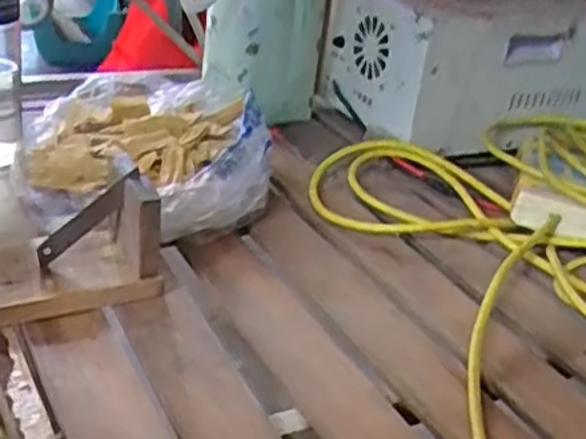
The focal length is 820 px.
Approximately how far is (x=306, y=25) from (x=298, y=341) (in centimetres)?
50.5

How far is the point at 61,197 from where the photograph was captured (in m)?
0.724

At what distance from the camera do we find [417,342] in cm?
63.7

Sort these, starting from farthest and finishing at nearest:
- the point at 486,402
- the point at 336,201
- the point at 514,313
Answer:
the point at 336,201, the point at 514,313, the point at 486,402

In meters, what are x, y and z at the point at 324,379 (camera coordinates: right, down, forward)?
(0.022, 0.111, 0.572)

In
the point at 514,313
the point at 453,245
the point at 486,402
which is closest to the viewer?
the point at 486,402

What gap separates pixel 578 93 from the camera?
1010mm

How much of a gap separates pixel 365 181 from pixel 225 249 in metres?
0.263

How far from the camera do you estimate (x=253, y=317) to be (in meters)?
0.638

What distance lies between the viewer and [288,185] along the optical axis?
83.0cm

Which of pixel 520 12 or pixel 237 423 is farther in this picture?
pixel 520 12

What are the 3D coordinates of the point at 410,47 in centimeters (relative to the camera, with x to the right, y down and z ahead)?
(13.1, -19.2, 90.9)

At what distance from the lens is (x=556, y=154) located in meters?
0.875

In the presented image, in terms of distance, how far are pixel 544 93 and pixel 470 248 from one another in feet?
0.982

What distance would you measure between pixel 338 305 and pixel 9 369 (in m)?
0.258

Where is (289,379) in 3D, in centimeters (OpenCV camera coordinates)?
(-0.2, 11.5, 58.9)

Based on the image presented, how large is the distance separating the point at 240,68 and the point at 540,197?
1.234ft

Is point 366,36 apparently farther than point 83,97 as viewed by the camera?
Yes

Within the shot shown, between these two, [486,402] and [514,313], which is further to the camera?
[514,313]

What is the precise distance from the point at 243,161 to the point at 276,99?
0.245 metres

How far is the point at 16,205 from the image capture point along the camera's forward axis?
73.4cm

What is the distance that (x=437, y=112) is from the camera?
91.2 cm

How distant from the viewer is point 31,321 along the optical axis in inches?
23.01
